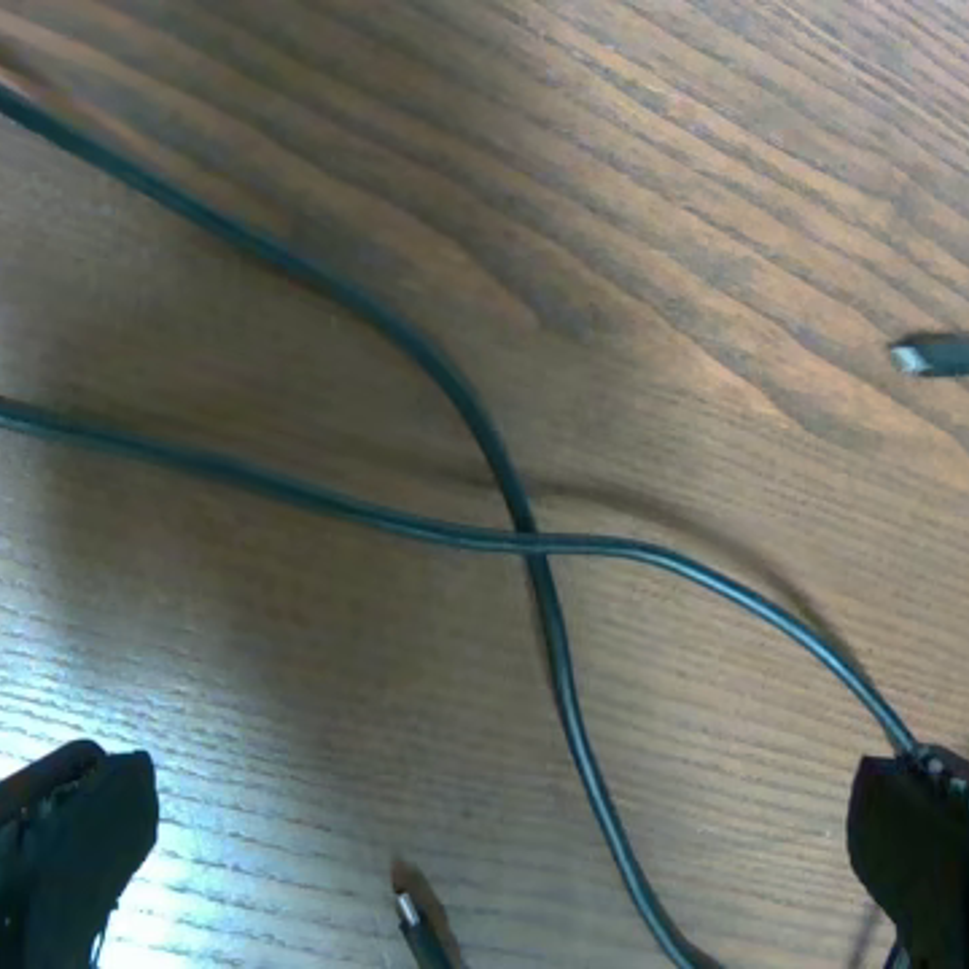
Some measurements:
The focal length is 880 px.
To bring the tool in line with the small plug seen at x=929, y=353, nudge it right.
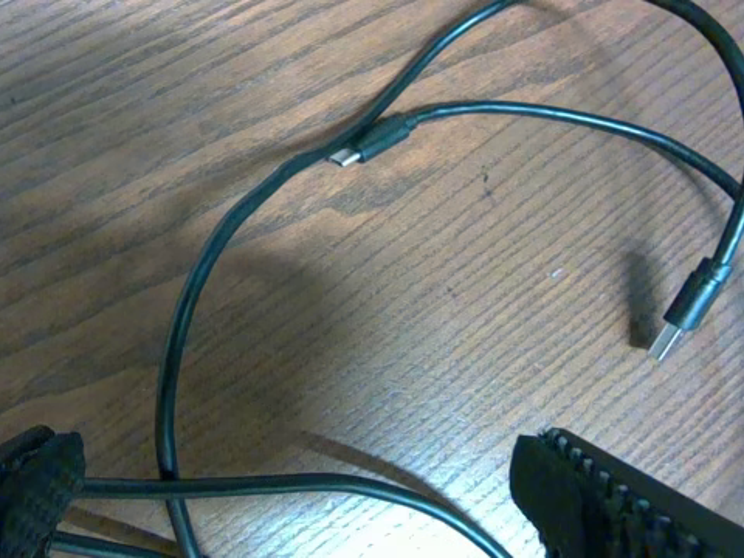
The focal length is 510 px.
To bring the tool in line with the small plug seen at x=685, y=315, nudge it right.
